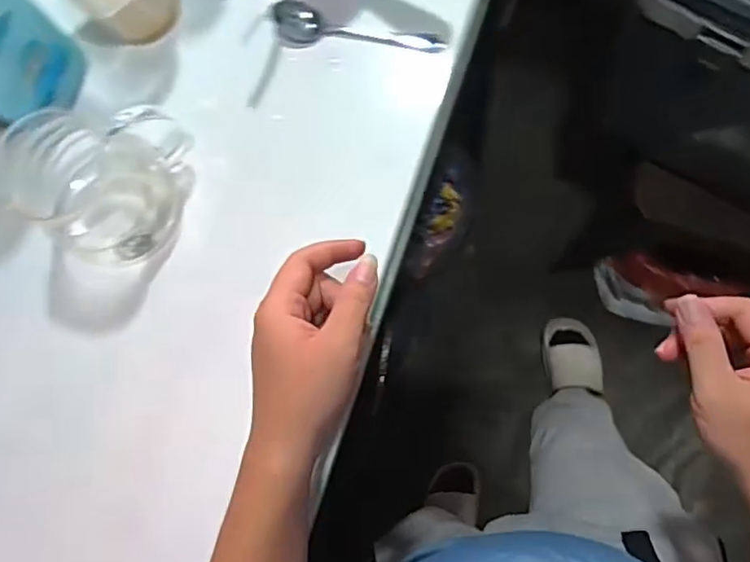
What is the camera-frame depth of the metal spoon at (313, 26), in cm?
48.6
